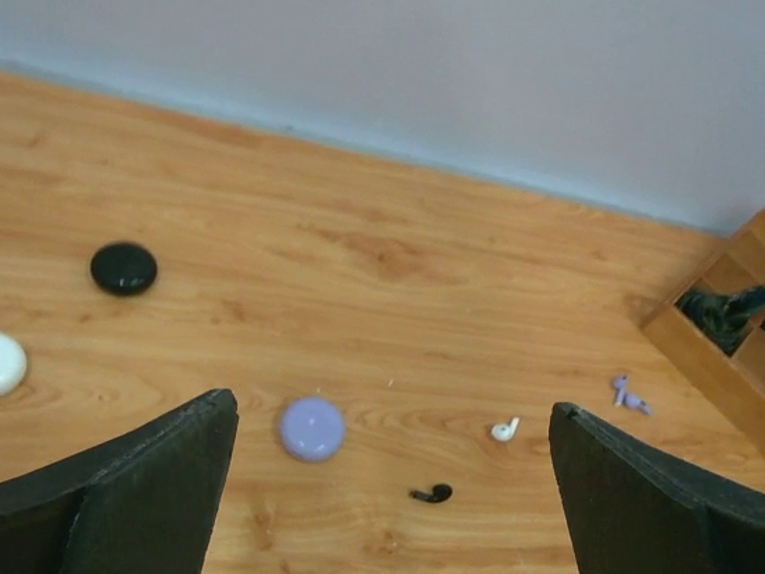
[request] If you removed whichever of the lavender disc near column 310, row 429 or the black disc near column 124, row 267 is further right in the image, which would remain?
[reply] the black disc
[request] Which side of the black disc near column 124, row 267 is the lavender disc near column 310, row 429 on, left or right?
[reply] right
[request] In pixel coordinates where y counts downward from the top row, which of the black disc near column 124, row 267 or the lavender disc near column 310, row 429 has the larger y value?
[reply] the lavender disc
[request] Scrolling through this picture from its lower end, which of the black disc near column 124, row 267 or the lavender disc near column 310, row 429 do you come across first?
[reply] the lavender disc
